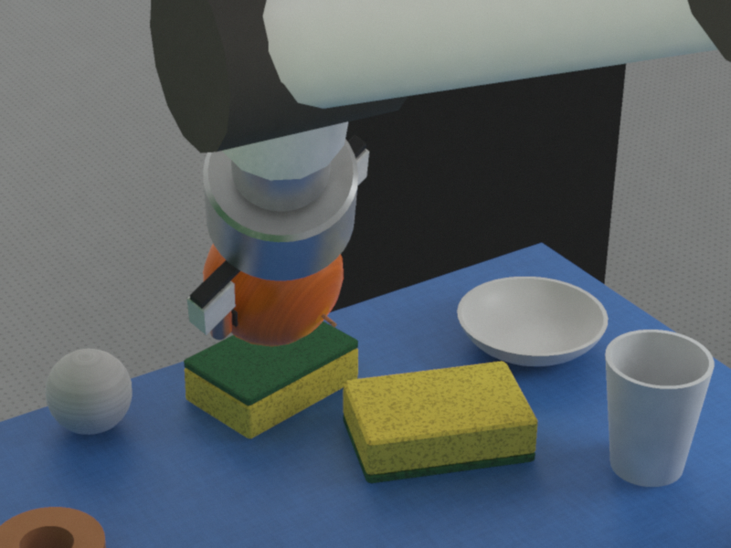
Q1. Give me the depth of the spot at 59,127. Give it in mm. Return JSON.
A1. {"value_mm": 3699}

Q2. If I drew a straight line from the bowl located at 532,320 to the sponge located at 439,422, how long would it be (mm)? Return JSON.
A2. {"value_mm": 190}

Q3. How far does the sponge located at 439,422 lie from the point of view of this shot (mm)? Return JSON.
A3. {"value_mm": 1067}

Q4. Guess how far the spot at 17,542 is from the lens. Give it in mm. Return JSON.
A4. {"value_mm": 982}

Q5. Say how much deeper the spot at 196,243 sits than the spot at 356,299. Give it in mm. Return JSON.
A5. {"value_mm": 646}

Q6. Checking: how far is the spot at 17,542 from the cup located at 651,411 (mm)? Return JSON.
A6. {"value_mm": 392}

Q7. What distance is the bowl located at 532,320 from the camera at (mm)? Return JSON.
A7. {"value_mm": 1230}

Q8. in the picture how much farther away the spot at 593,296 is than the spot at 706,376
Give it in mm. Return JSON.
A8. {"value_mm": 192}

